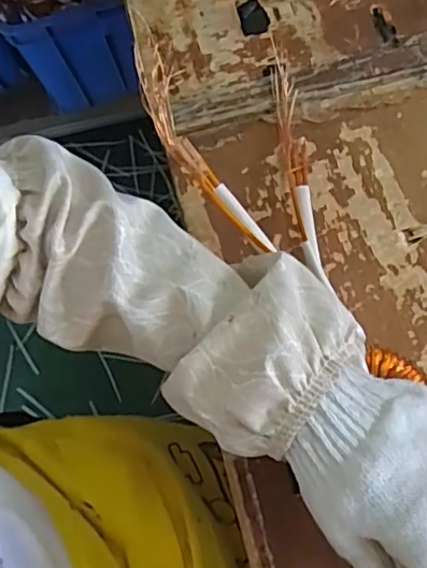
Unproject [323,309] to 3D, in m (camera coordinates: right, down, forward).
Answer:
(0.058, 0.013, 0.317)

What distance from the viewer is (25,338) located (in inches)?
47.40

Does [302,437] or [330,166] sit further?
[330,166]

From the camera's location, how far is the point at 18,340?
3.955ft

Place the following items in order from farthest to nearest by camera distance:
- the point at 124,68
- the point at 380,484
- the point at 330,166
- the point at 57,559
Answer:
the point at 124,68
the point at 330,166
the point at 57,559
the point at 380,484

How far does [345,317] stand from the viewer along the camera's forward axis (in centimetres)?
32.4

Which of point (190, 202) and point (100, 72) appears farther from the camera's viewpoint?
point (100, 72)

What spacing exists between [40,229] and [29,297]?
0.041 m

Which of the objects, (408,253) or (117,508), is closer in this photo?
(408,253)

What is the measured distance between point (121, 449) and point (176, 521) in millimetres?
75

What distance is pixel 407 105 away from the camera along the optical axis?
0.444 m

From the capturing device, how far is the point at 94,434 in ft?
1.716

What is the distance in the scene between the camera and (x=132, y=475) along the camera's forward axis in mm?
480

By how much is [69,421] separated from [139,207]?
26.2 cm

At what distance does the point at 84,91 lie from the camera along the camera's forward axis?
42.92 inches

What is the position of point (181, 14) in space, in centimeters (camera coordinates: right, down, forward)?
(-2.5, -21.7, 48.4)

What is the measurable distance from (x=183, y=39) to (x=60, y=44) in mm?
573

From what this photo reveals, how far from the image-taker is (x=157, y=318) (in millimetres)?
323

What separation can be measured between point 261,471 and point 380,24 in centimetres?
34.9

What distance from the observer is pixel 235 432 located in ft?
1.012

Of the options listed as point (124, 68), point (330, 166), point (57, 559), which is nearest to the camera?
point (57, 559)

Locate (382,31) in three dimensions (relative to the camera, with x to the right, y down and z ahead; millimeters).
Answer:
(133, -200, 460)

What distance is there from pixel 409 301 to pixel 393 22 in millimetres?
229
